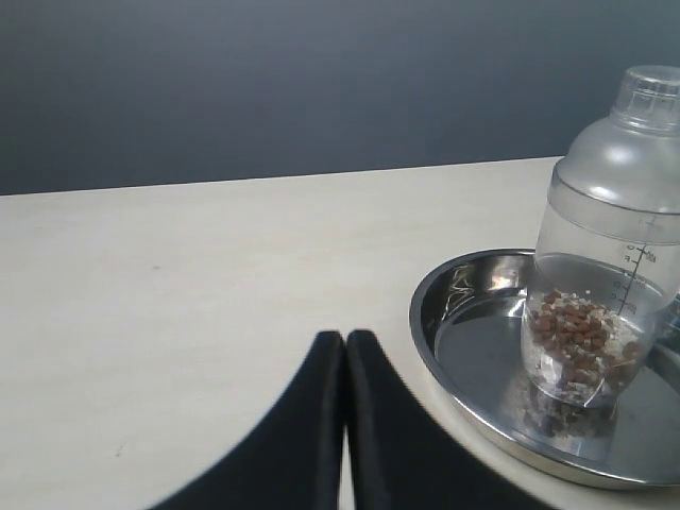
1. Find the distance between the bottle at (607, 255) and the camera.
It's roughly 299 mm from the lens.
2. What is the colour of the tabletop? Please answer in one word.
White
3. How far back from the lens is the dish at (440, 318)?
The dish at (440, 318) sits about 430 mm away.
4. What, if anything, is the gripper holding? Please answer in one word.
Nothing
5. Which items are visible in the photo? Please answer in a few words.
Clear container, round metal tray, table, gripper
